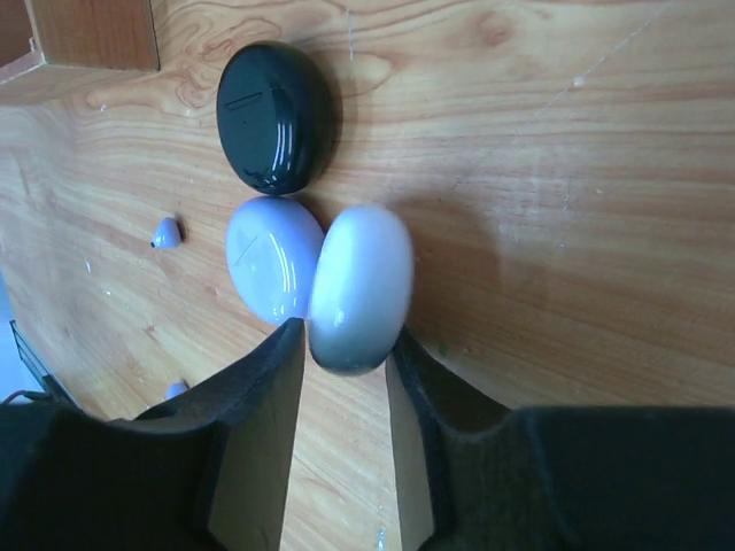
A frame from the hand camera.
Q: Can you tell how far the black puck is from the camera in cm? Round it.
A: approximately 13 cm
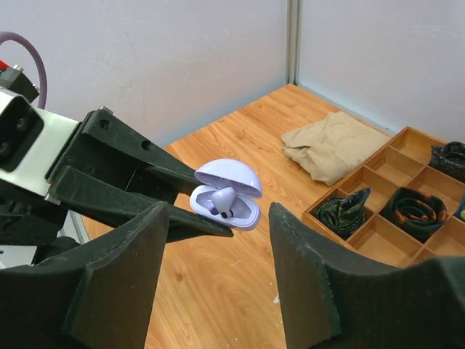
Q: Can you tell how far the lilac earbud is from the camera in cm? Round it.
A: approximately 18 cm
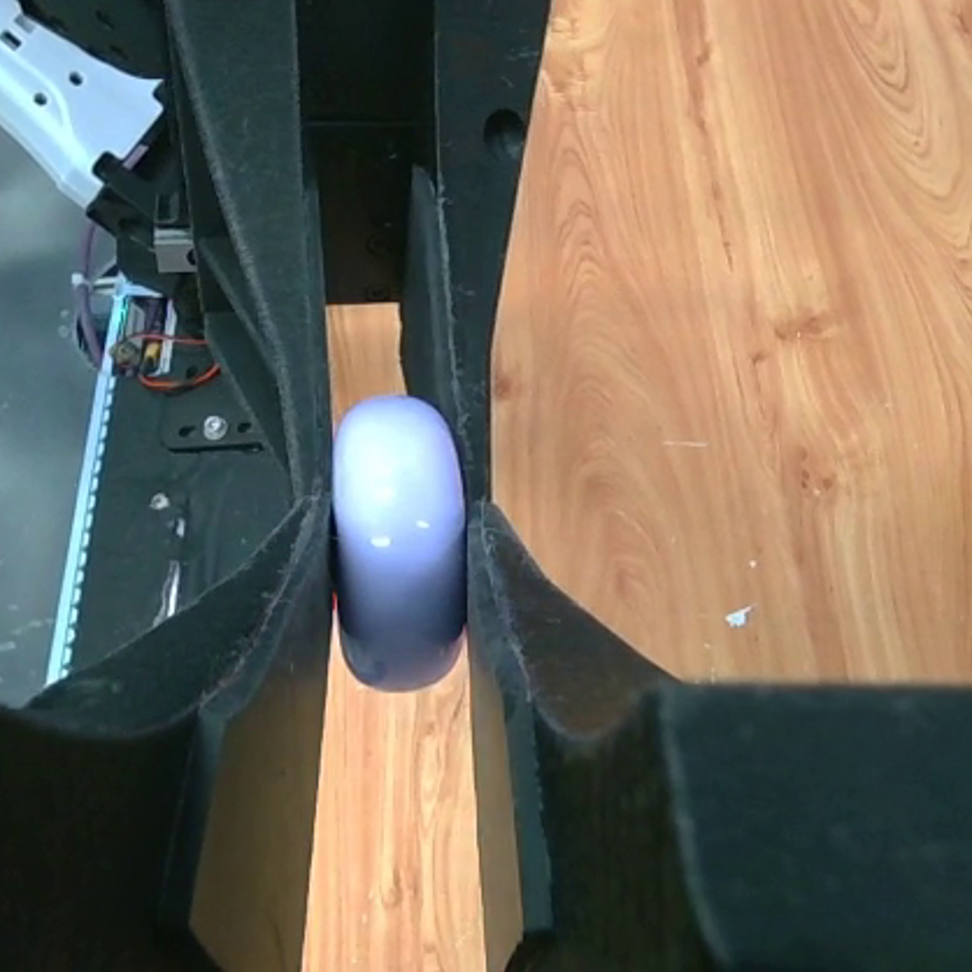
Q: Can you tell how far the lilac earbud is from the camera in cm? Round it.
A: approximately 13 cm
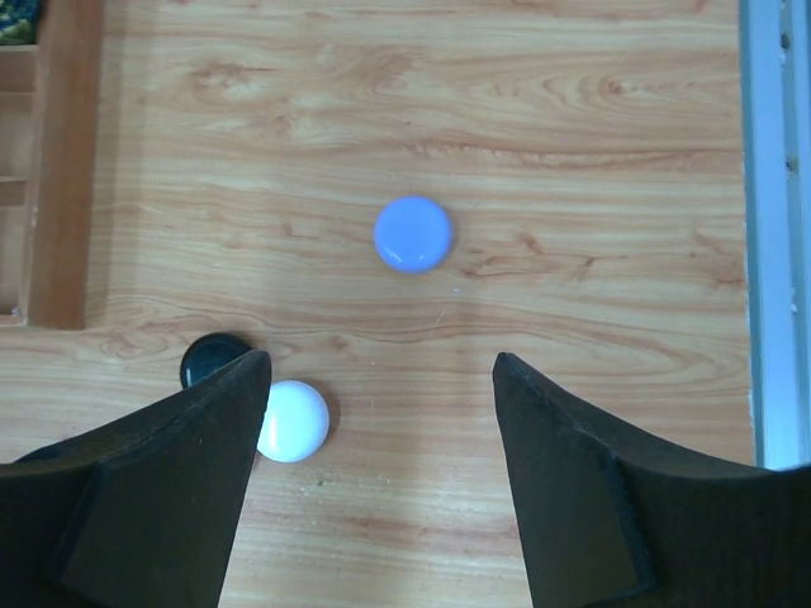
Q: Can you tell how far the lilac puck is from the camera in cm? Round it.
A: approximately 31 cm
